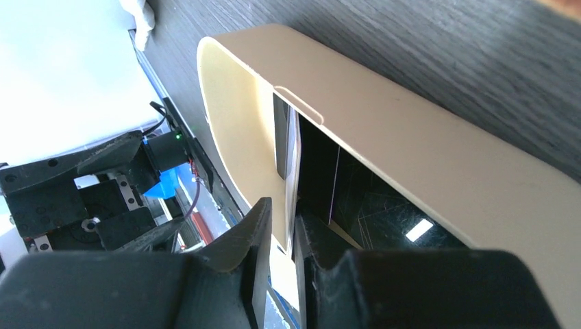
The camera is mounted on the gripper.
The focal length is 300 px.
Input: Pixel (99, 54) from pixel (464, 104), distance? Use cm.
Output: 75.5 centimeters.
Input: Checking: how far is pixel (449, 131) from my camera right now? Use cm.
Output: 8.4 centimeters.
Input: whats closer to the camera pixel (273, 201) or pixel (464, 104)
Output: Pixel (464, 104).
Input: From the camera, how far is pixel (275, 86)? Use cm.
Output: 10.0 centimeters.
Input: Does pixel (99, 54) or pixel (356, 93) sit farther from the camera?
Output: Pixel (99, 54).
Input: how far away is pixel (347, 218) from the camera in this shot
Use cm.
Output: 15.6 centimeters.
